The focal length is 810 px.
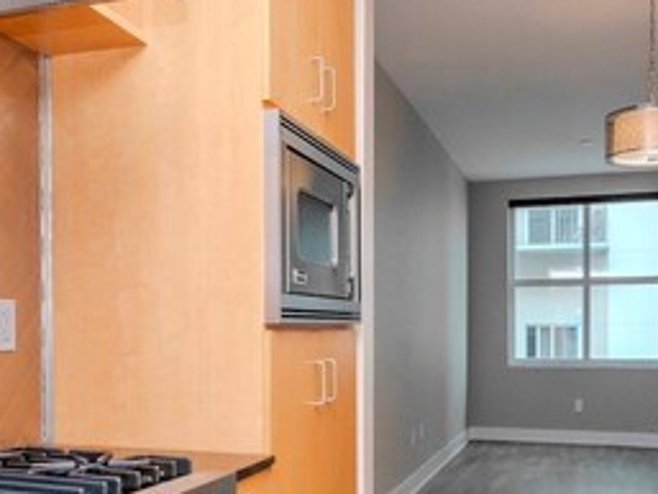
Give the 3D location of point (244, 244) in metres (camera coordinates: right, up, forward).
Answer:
(-0.18, 0.00, 1.74)

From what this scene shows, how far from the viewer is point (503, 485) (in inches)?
229

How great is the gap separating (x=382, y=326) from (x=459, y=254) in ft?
10.2

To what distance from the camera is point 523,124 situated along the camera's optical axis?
6.06 m

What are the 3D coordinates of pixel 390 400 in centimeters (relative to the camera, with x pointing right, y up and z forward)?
(38, -96, 493)

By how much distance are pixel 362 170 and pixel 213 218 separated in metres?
0.76

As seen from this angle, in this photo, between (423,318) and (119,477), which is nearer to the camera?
(119,477)

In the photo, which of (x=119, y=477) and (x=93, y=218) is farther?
(x=93, y=218)

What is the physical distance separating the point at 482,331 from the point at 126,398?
6.73 meters

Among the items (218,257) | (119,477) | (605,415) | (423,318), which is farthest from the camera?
(605,415)

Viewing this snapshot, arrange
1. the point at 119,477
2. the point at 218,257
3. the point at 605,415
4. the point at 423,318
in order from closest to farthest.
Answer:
the point at 119,477 < the point at 218,257 < the point at 423,318 < the point at 605,415

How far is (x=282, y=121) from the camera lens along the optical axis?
1.81 meters

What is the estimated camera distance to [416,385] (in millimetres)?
5709

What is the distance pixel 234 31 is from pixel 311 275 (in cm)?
56

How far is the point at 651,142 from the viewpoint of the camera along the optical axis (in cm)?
334

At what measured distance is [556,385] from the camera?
799 cm

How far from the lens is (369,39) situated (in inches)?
99.7

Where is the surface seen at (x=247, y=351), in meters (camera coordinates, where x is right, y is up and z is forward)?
(-0.17, -0.23, 1.72)

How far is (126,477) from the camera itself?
48.5 inches

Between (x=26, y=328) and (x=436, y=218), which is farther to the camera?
(x=436, y=218)

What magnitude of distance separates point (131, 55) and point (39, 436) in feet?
2.95

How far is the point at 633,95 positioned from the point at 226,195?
4311 mm

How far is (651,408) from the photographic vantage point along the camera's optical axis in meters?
7.71
